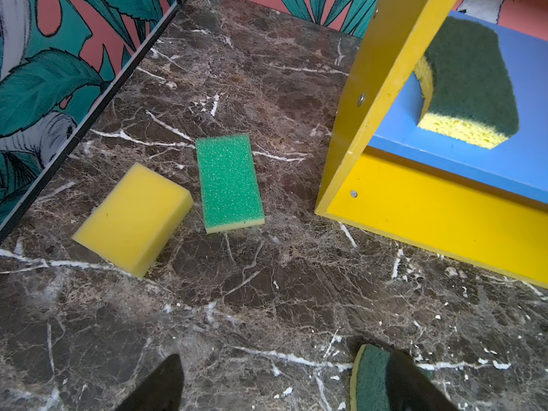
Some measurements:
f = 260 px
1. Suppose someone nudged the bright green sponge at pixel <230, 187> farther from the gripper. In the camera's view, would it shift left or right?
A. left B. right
A
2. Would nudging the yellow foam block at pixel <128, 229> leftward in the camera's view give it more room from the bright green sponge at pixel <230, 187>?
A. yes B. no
A
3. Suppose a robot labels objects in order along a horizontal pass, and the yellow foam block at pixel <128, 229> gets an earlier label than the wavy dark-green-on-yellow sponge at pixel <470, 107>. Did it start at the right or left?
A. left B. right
A
